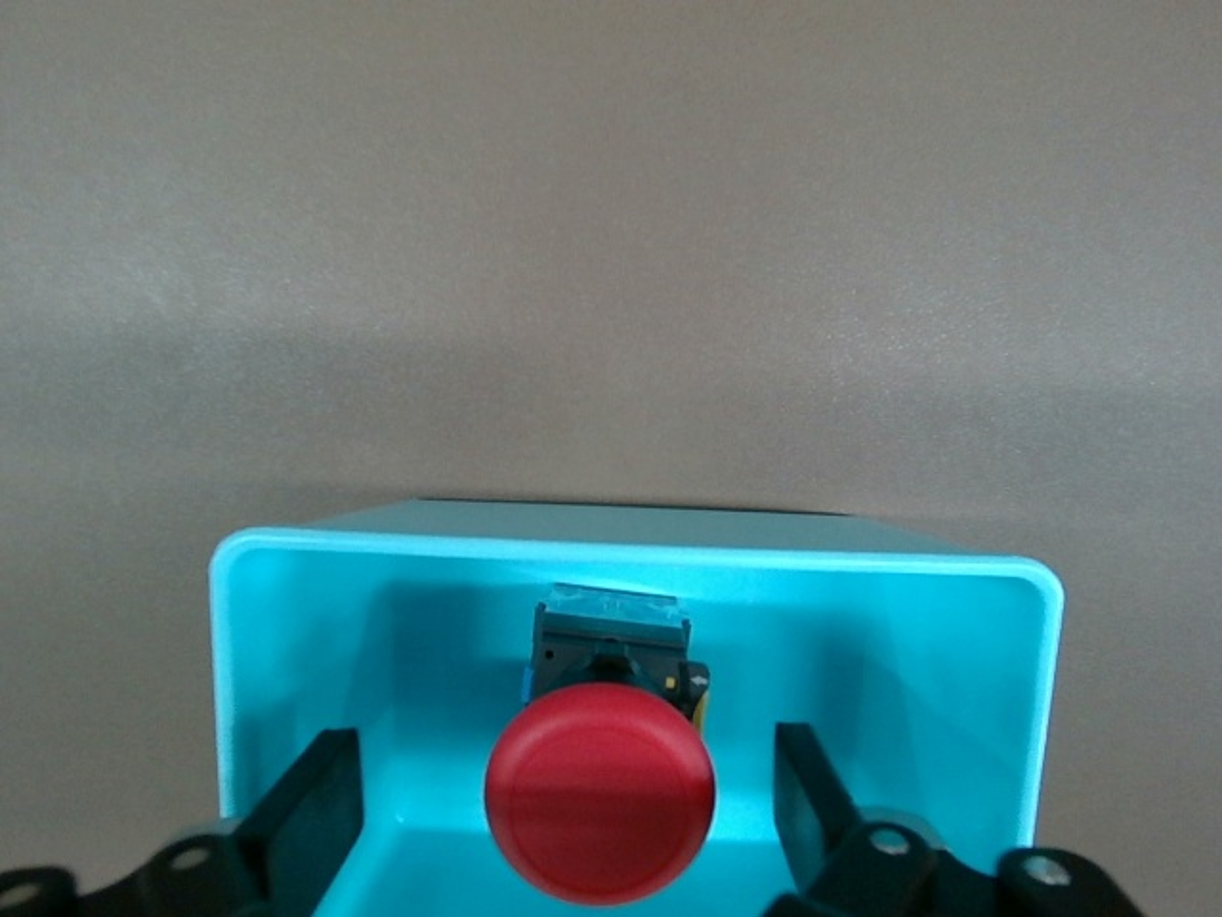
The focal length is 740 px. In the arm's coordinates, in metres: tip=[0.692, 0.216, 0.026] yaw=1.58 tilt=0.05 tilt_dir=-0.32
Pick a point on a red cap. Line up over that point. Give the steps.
Red cap: pixel (598, 797)
Where the gripper would land: (570, 746)
Error right in the image ≈ 0.008 m
Error up in the image ≈ 0.015 m, ignoring height (the point only appears below the landing spot because of the viewpoint)
Image right, in the arm's axes = (cos(yaw), sin(yaw)) = (cos(1.58), sin(1.58)) = (-0.009, 1.000)
Image up, in the arm's axes = (-sin(yaw), cos(yaw)) = (-1.000, -0.009)
Move = error right × image right + error up × image up = 0.008 × (-0.009, 1.000) + 0.015 × (-1.000, -0.009) = (-0.015, 0.008) m
Goal = tip + move = (0.692, 0.216) + (-0.015, 0.008) = (0.677, 0.224) m
Distance to move = √((-0.015)² + 0.008²) = 0.017 m
Lined up to begin with (within 0.02 m)? 0.017 < 0.02, so yes
